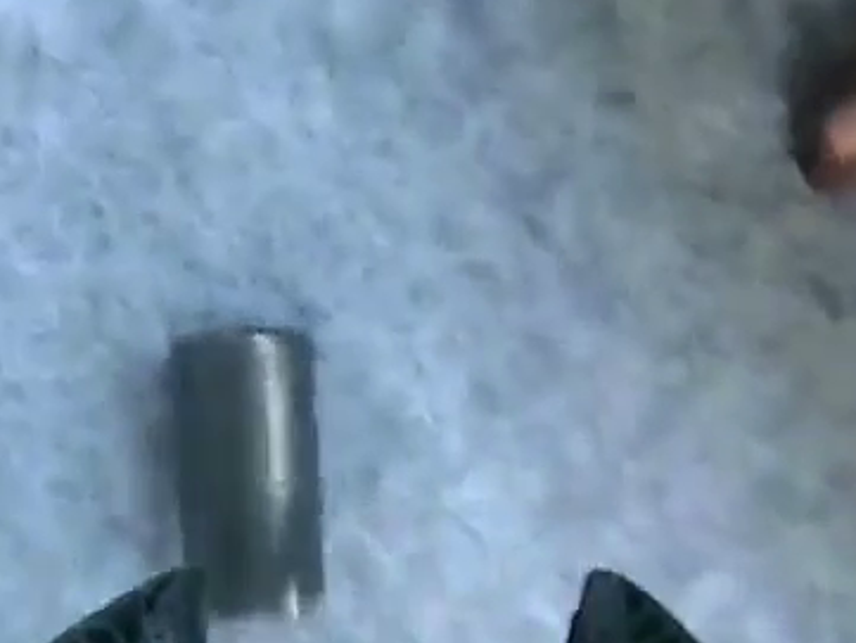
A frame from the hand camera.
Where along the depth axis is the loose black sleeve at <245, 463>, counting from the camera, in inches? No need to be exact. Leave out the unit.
5
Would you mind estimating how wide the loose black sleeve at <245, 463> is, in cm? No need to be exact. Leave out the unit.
2
